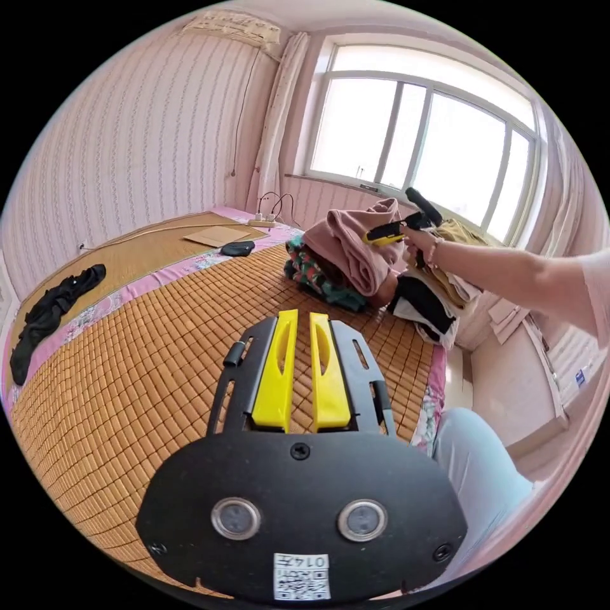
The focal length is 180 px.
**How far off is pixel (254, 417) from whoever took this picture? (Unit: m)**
About 0.06 m from the camera.

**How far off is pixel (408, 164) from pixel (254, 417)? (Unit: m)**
Roughly 1.83 m in a straight line.

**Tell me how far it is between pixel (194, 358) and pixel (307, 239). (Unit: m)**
It's about 0.42 m.

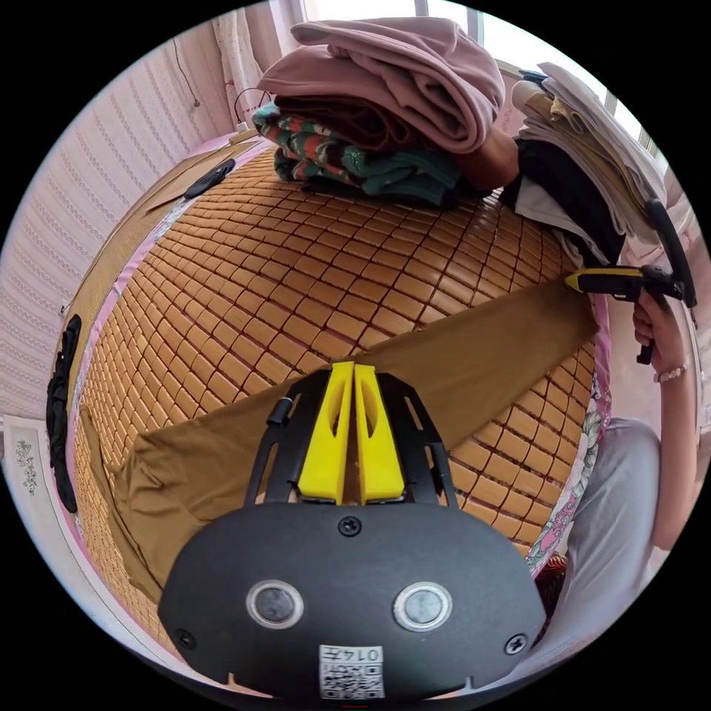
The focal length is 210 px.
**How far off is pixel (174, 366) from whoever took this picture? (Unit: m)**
About 0.19 m from the camera.

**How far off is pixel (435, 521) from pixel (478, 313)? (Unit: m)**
Roughly 0.19 m in a straight line.

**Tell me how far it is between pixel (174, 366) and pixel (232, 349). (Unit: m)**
It's about 0.09 m.

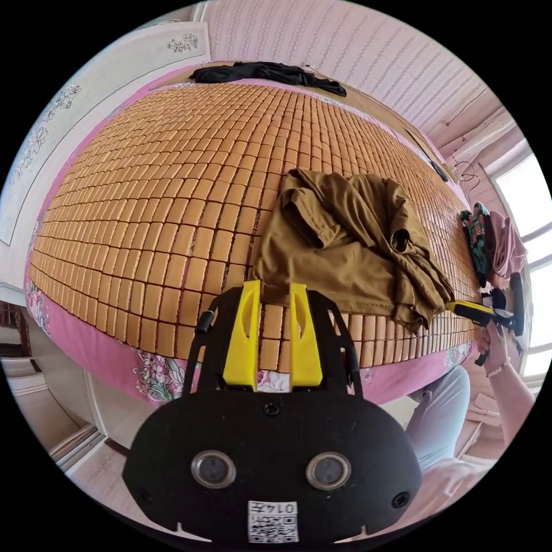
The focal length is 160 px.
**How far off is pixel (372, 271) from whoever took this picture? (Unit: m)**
About 0.24 m from the camera.

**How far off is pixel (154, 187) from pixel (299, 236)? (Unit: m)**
Roughly 0.25 m in a straight line.

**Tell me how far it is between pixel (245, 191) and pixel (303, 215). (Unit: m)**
It's about 0.10 m.

